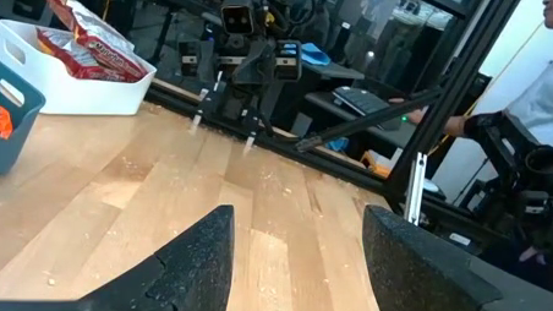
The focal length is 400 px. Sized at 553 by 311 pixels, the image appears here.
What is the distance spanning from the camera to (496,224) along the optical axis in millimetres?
828

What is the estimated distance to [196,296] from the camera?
2.65 inches

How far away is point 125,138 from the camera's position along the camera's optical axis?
550 millimetres

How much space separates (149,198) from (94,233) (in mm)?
95

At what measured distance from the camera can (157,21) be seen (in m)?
3.27

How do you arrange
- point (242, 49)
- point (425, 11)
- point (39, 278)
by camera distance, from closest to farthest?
point (39, 278) < point (242, 49) < point (425, 11)

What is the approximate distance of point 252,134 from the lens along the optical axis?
75.0 cm

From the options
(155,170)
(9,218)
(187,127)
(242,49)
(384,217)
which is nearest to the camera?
(384,217)

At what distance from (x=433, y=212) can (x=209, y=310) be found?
2.666 feet

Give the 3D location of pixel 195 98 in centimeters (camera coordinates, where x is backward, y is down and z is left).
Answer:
(-79.0, -11.4, 16.4)

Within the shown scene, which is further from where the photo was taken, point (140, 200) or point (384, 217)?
point (140, 200)

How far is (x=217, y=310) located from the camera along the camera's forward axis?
0.277 feet

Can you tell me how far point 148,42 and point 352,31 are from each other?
8.319ft

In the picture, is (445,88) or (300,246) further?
(445,88)

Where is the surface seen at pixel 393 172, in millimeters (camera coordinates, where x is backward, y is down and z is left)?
(-812, 33, -235)

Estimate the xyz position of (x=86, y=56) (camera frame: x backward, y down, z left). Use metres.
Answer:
(-0.547, -0.140, 0.270)

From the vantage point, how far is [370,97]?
127.1 cm

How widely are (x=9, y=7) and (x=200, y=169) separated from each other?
2533 mm

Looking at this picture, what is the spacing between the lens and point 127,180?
1.497ft

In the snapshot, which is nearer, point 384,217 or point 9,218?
point 384,217

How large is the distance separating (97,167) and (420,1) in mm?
3623

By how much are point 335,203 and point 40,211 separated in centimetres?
44.3

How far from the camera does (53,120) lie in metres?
0.51
